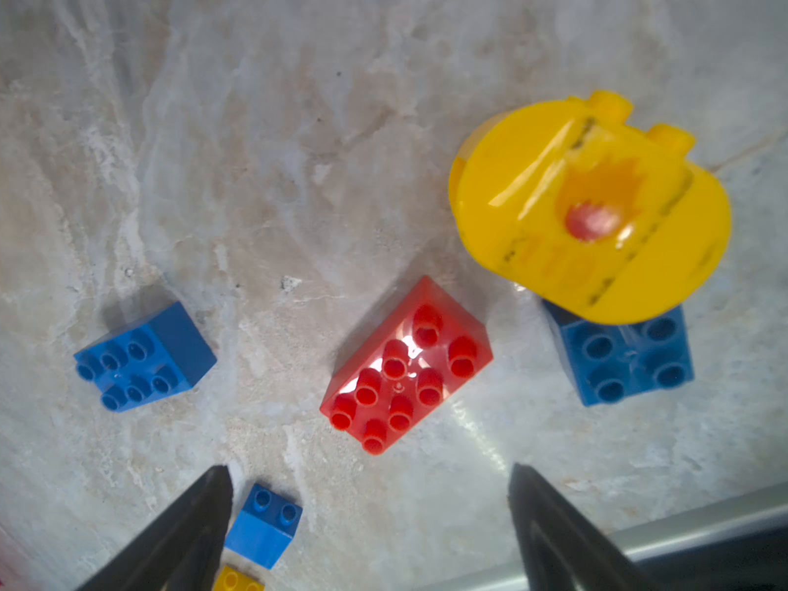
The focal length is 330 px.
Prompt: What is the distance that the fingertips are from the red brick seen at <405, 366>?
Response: 1.4 inches

